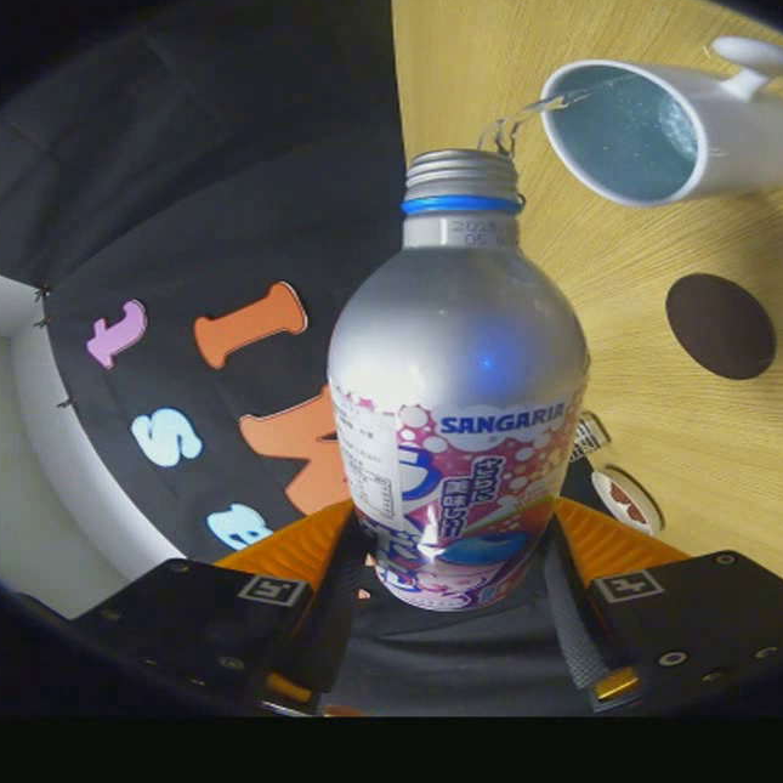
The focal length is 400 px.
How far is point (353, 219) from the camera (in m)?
0.719
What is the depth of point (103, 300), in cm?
64.5
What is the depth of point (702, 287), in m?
0.189
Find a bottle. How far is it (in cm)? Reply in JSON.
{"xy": [458, 362], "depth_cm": 7.4}
